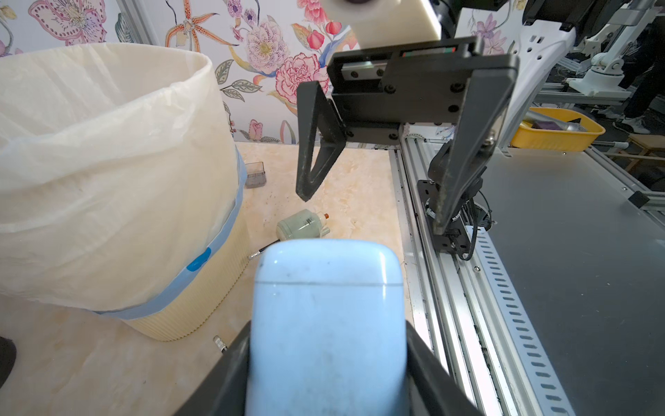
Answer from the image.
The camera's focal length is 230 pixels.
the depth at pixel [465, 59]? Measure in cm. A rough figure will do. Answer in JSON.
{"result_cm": 13}
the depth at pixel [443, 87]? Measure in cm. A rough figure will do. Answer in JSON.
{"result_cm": 14}
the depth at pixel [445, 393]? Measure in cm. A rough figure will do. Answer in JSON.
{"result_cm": 6}
